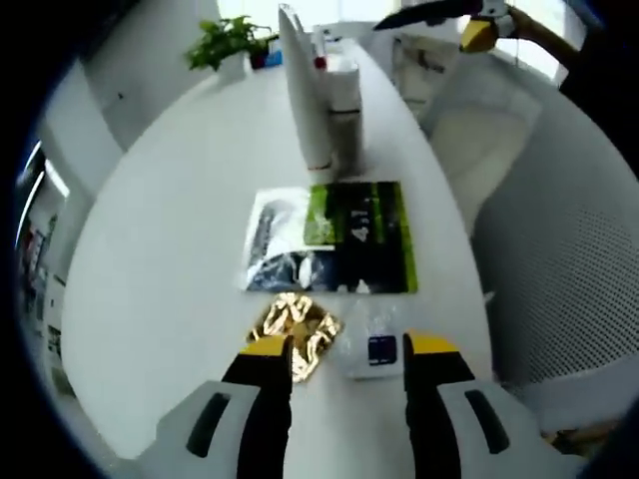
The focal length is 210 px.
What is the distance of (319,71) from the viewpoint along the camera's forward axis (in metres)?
0.14

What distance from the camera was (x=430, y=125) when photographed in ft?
0.91

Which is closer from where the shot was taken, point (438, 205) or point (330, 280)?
point (330, 280)

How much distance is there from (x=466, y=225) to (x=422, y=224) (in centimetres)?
6.6

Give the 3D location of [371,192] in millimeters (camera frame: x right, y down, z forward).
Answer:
(32, -55, 210)

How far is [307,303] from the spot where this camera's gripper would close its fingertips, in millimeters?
48

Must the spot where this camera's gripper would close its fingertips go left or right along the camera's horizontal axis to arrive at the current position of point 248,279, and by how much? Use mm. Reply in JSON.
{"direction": "left", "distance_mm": 82}

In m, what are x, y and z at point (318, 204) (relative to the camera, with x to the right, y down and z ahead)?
(-0.022, -0.041, 0.208)

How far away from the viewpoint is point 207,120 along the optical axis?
0.40 metres

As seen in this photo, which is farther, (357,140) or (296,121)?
(357,140)

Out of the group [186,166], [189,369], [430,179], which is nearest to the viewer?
[189,369]

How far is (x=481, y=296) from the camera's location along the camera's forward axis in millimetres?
152

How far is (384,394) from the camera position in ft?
0.42

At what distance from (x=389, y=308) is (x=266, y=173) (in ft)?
0.70

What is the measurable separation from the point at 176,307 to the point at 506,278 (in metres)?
0.34

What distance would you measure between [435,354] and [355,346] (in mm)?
83

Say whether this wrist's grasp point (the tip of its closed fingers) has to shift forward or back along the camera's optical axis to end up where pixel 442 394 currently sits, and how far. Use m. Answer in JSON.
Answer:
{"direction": "back", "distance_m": 0.075}

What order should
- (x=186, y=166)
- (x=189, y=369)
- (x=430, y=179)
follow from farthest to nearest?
(x=186, y=166) > (x=430, y=179) > (x=189, y=369)

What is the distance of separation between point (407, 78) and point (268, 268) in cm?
211.3

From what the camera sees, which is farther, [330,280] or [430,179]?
[430,179]

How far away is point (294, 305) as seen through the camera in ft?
0.54

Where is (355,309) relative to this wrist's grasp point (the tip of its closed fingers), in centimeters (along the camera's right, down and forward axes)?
(1.5, 0.0, 3.6)

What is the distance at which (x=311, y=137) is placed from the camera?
0.16 meters

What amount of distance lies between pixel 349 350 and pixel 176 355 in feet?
0.59

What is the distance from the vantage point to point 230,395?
0.166 ft

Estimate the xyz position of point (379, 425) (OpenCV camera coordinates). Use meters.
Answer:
(0.029, 0.135, 0.114)

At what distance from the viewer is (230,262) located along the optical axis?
191 mm
